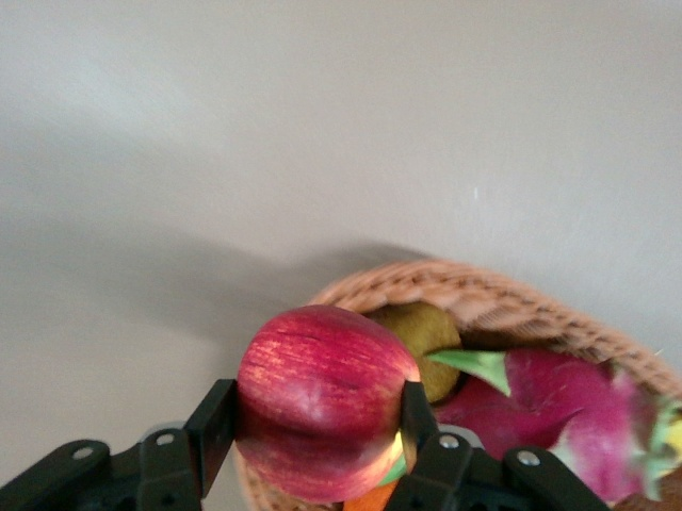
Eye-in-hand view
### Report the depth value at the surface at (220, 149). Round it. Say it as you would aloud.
twenty-nine centimetres

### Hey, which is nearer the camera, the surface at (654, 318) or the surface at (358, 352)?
the surface at (358, 352)

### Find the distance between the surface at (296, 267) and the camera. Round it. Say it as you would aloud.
thirty-one centimetres

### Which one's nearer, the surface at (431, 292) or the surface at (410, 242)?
the surface at (431, 292)

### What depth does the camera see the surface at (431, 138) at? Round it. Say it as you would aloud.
thirty centimetres

